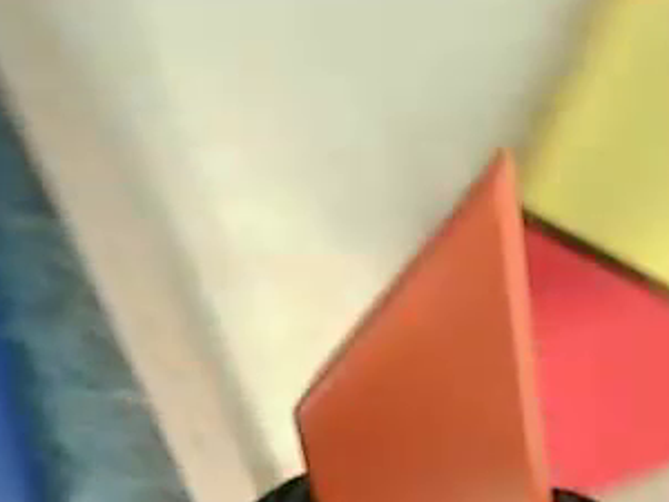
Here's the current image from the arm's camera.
Input: Please tell me the depth of the tray at (76, 39) as seen from the camera. No need to be exact.
Output: 15cm
Input: Please tell me the depth of the point at (65, 130) as seen from the camera. No need to be exact.
Output: 15cm
Input: Please tell me the depth of the red triangle at (654, 380) as seen from the camera. No need to be exact.
Output: 16cm
